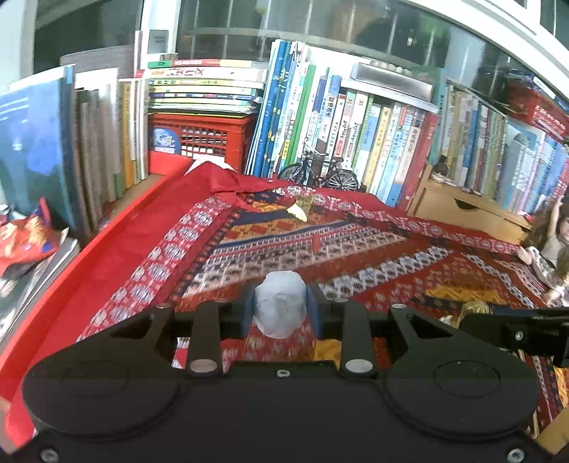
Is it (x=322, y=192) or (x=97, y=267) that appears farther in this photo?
(x=322, y=192)

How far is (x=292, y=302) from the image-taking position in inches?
4.86

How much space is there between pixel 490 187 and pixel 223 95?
64.9 centimetres

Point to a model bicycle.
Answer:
[320,170]

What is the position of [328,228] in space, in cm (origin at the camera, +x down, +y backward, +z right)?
(0.4, -44.5, 7.9)

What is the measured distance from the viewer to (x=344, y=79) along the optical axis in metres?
0.432

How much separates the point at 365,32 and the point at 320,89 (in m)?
0.341

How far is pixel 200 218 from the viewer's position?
0.387 meters

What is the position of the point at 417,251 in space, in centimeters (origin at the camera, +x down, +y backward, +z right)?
(4.7, -43.5, 24.4)

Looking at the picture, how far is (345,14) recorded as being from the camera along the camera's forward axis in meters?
0.549

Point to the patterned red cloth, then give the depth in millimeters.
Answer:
(356,256), 400 millimeters

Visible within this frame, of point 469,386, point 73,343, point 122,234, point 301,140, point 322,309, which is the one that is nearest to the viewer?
point 469,386

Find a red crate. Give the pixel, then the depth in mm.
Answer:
[203, 138], 497 mm

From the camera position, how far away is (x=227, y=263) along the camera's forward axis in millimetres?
344

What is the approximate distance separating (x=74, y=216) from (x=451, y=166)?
28.32 inches

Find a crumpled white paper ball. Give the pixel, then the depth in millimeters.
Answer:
(280,303), 122 millimeters

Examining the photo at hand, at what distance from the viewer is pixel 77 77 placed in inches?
12.38

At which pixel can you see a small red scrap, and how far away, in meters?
(315, 243), 0.409 meters

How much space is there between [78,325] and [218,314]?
0.231m

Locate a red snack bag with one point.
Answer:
(25,242)

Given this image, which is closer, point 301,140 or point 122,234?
point 122,234

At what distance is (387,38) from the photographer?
56.4cm

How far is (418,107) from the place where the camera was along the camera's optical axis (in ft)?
1.407
